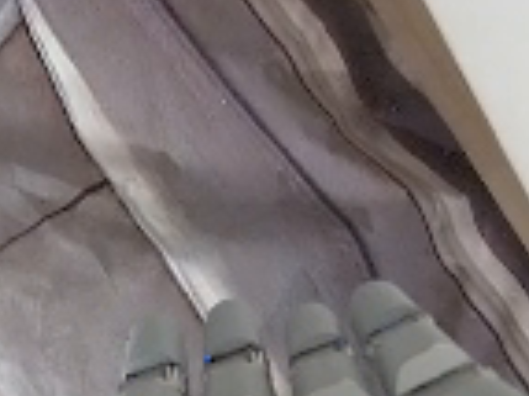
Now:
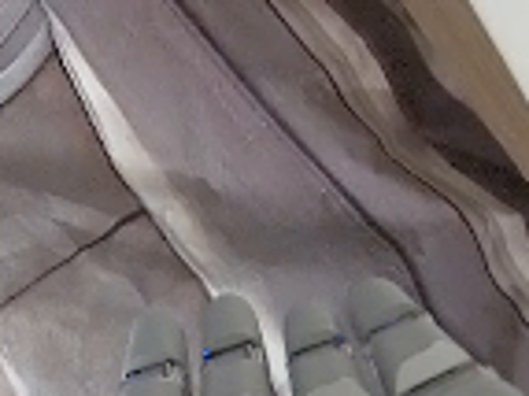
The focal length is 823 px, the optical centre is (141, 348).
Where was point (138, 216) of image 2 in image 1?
[101, 187]
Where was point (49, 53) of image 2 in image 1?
[17, 24]
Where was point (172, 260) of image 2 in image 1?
[133, 232]
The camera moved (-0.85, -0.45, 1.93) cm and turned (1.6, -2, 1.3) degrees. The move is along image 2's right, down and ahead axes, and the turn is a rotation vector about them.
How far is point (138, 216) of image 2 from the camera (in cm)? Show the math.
Same point in image 1: (101, 187)
Lens distortion: small, but non-square pixels can throw off triangulation
Depth ≈ 63.0 cm
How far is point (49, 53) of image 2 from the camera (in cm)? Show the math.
Same point in image 1: (17, 24)
Lens distortion: small, but non-square pixels can throw off triangulation
Depth ≈ 67.8 cm
